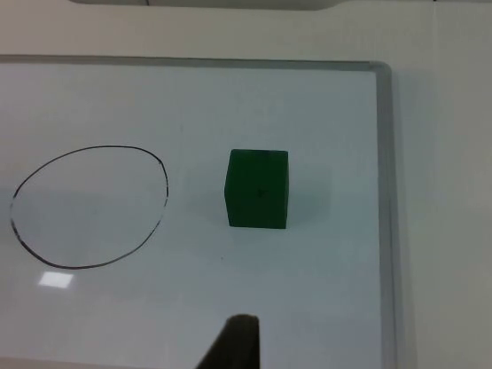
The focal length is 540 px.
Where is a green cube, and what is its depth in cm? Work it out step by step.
Position in the image: (257, 184)
Edge pixels: (254, 227), (258, 150)
Size in the image = sqrt((258 - 254)^2 + (227 - 150)^2) = 77 px
Real size ≈ 6.6 cm
Depth = focal length * real size / size in the image = 540 * 6.6 / 77 = 46.3 cm
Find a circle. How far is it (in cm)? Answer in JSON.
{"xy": [89, 207], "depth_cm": 49.0}
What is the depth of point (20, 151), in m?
0.544
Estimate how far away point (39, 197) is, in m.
0.502
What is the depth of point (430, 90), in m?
0.577
